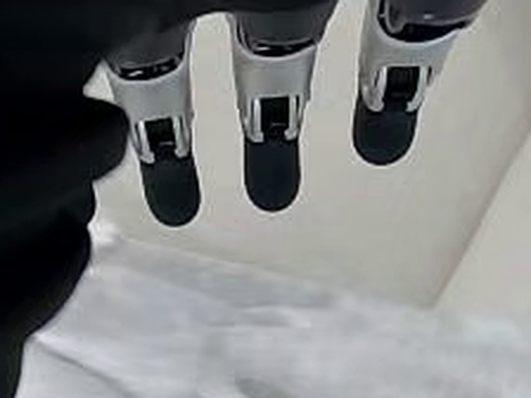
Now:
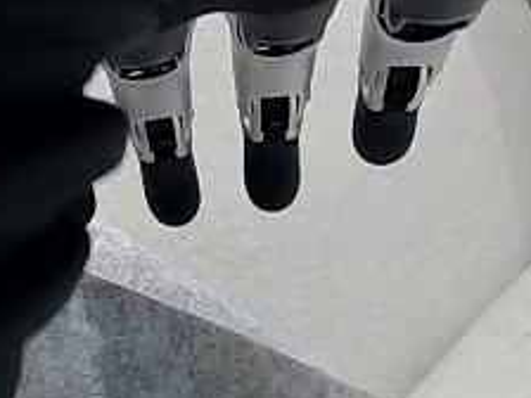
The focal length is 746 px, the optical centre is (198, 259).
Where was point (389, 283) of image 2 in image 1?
[409, 175]
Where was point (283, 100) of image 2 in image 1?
on the gripper
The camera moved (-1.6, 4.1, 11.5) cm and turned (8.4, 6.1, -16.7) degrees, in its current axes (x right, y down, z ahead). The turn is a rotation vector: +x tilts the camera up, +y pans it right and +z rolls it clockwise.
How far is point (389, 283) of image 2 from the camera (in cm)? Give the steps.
Same point in image 1: (409, 175)
Lens distortion: small
Without the rotation = (409, 175) rotated by (-8.4, -6.1, 16.7) degrees = (325, 335)
Parallax in x = 325 - 389 = -64 px
Pixels from centre = 325 - 198 = 127 px
Depth = (focal length · move right - pixels from centre · move ahead) / parallax = (746 · (-1.6) - 127 · 11.5) / (-64) = (-1193.6 - 1460.5) / (-64) = -2654.1 / (-64) = 41.5 cm
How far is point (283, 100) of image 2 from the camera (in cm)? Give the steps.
Same point in image 1: it moves with the camera, so can't triangulate
Depth by eye ≈ 17.4 cm
